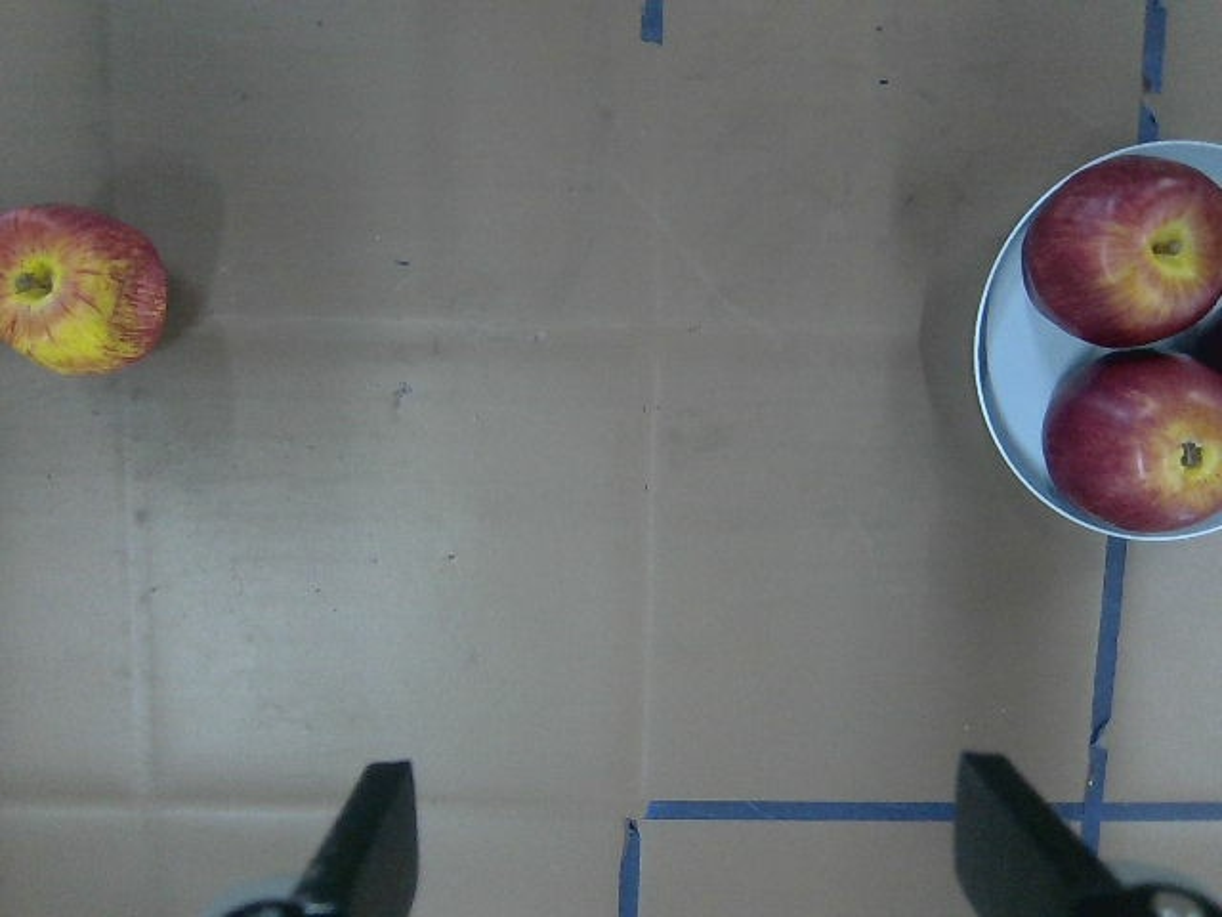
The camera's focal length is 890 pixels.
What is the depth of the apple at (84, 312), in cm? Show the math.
Physical span ~ 6.7 cm
Opposite edges: (84, 209), (84, 373)
Span in pixels = 373 - 209 = 164 px
Depth = focal length * physical span / span in pixels = 890 * 6.7 / 164 = 36.4 cm
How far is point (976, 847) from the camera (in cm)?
13.7
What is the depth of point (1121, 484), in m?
0.37
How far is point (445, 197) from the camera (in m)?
0.41
